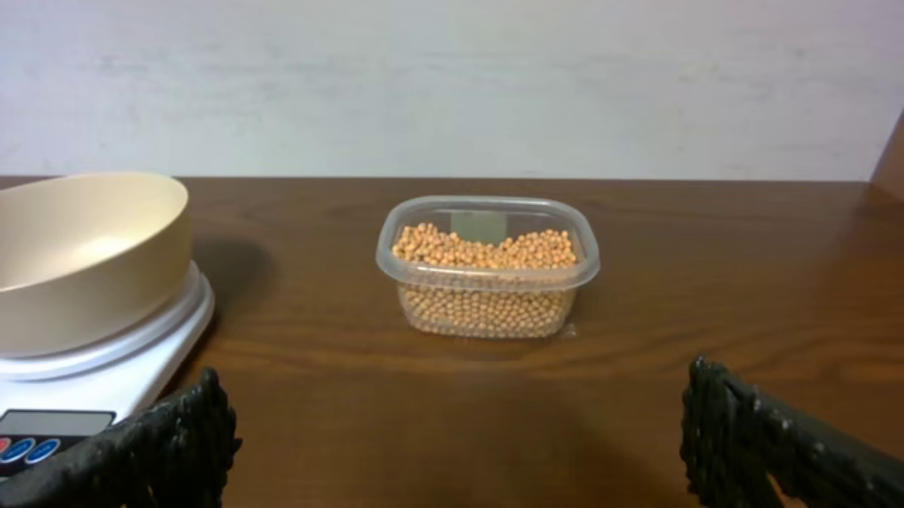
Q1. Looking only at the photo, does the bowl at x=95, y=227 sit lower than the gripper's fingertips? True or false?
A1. false

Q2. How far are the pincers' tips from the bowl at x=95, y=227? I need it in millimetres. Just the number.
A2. 401

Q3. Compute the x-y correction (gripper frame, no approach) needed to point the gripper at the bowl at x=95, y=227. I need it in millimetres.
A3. 289 to the left, 64 down

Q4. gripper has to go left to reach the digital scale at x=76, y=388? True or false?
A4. true

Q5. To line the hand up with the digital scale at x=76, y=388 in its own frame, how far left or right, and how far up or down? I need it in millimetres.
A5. 230 to the left, 123 down

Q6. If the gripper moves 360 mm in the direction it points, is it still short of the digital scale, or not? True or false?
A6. false

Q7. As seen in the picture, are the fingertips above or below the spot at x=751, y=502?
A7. above

